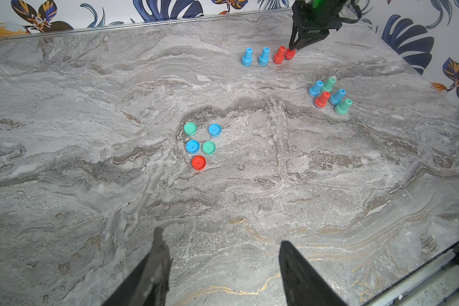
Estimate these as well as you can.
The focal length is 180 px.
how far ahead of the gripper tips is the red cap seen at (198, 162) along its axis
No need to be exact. The fingertips would draw even with the red cap seen at (198, 162) after a forward move of 24 centimeters.
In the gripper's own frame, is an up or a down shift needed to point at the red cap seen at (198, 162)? In the end effector's frame, the vertical direction toward the red cap seen at (198, 162) is down.
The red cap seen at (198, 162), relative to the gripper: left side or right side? The lateral correction needed for the red cap seen at (198, 162) is to the left.
